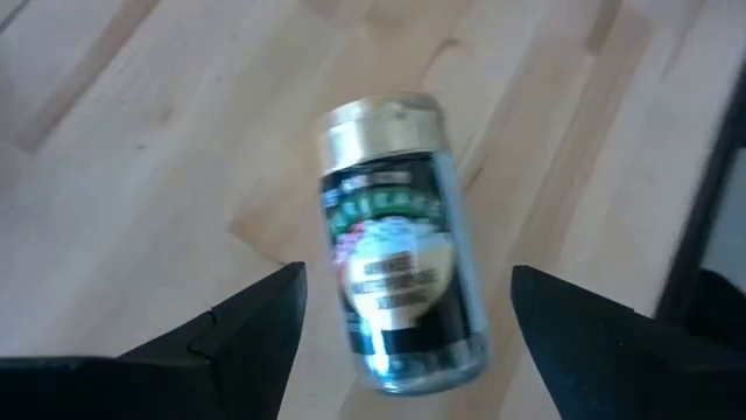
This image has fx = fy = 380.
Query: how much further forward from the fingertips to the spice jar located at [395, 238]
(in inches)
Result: 1.1
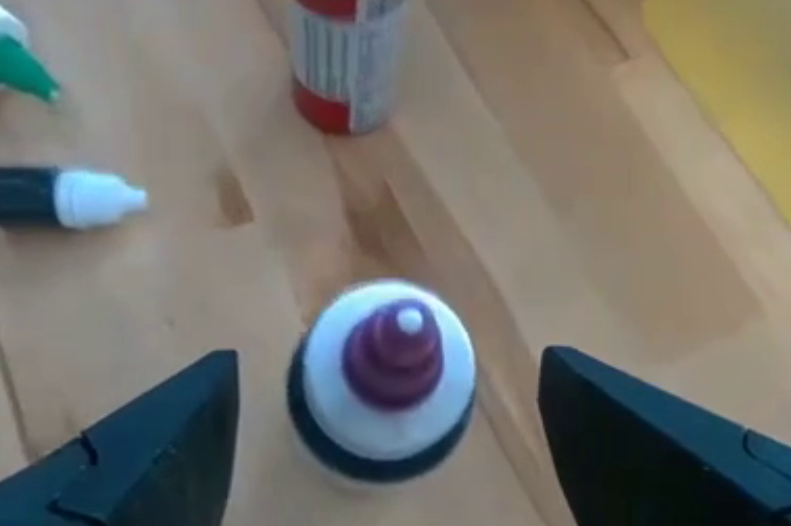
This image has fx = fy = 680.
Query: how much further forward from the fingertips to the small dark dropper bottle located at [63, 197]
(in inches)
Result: 3.9
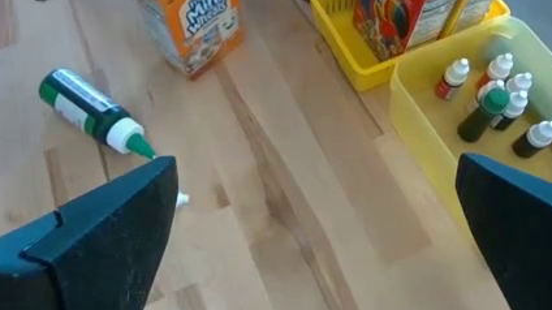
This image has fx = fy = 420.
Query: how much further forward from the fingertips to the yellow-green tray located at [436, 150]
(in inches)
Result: 7.1
